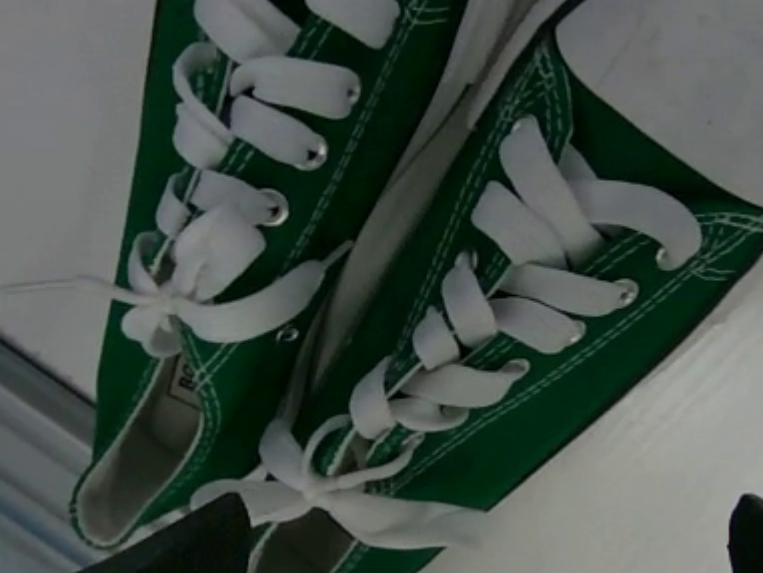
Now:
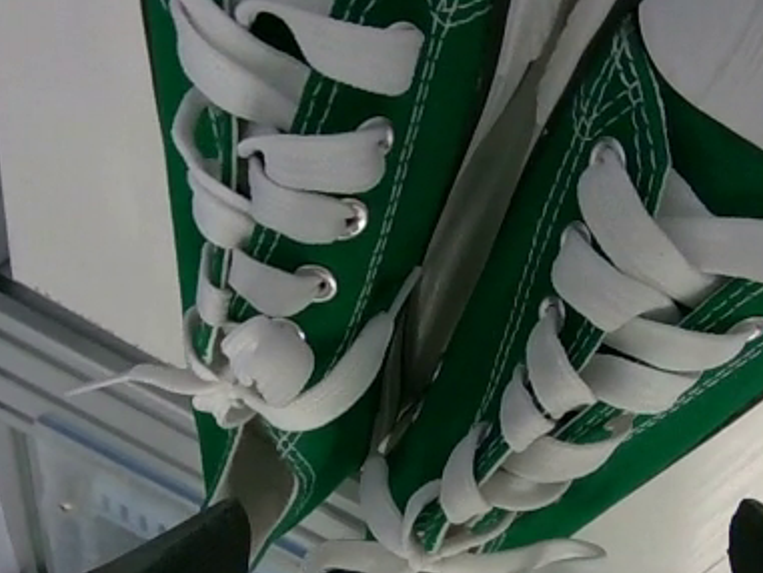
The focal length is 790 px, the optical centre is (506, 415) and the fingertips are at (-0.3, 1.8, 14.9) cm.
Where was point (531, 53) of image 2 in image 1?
[469, 76]
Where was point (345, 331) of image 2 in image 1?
[284, 261]
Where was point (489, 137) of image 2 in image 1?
[425, 153]
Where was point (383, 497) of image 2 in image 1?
[285, 440]
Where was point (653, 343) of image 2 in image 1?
[549, 285]
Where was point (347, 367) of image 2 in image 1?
[282, 288]
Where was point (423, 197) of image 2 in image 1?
[368, 172]
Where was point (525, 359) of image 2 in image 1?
[440, 292]
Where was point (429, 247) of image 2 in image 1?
[362, 231]
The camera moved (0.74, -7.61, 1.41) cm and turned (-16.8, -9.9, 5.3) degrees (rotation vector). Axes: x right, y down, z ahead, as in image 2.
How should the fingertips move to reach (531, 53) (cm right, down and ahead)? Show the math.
In image 1: (469, 76)
Lens distortion: small
Corrected for the turn = (469, 76) rotated by (16.8, 9.9, -5.3) degrees = (563, -251)
Disparity in y = -251 - 53 = -304 px
Pixels from centre = -251 - 415 = -666 px
Depth = (focal length * move down - pixels from centre * move ahead) / disparity = (790 * (-7.61) - (-666) * 1.41) / (-304) = (-6011.9 - (-939.06)) / (-304) = -5072.84 / (-304) = 16.7 cm
Right of the camera = (x - centre x) * depth / focal length = (531 - 506) * 16.7 / 790 = 0.5 cm
Down from the camera = (y - centre y) * depth / focal length = (53 - 415) * 16.7 / 790 = -7.7 cm
From the fingertips = (right, down, depth) - fingertips = (0.5, -7.7, 16.7) - (-0.3, 1.8, 14.9) = (0.8, -9.5, 1.8) cm
Between the fingers? no
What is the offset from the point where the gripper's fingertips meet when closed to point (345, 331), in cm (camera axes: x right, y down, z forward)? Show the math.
In image 1: (284, 261)
Lens distortion: small
Corrected for the turn = (284, 261) rotated by (16.8, 9.9, -5.3) degrees = (386, 26)
Disparity in y = 26 - 331 = -305 px
Pixels from centre = 26 - 415 = -389 px
Depth = (focal length * move down - pixels from centre * move ahead) / disparity = (790 * (-7.61) - (-389) * 1.41) / (-305) = (-6011.9 - (-548.49)) / (-305) = -5463.41 / (-305) = 17.9 cm
Right of the camera = (x - centre x) * depth / focal length = (345 - 506) * 17.9 / 790 = -3.6 cm
Down from the camera = (y - centre y) * depth / focal length = (331 - 415) * 17.9 / 790 = -1.9 cm
From the fingertips = (right, down, depth) - fingertips = (-3.6, -1.9, 17.9) - (-0.3, 1.8, 14.9) = (-3.3, -3.7, 3.0) cm
Between the fingers? no
